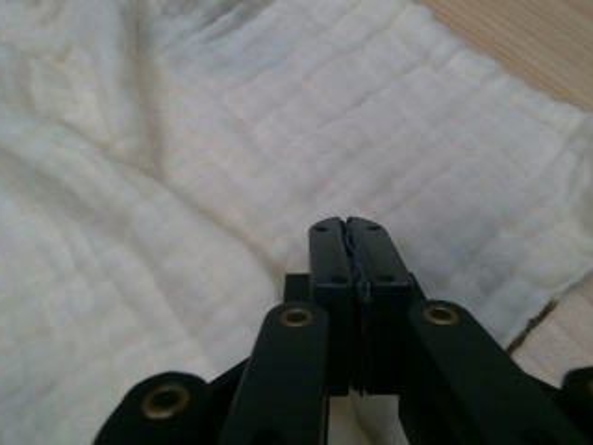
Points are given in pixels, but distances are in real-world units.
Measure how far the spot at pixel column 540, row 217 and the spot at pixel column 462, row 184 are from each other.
2.4 centimetres
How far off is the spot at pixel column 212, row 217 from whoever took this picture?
Its depth is about 12.5 centimetres.
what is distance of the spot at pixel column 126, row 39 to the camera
Maybe 15.9 centimetres.
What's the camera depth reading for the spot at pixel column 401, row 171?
The depth is 12.5 centimetres.
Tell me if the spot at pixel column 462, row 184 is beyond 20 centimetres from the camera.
No
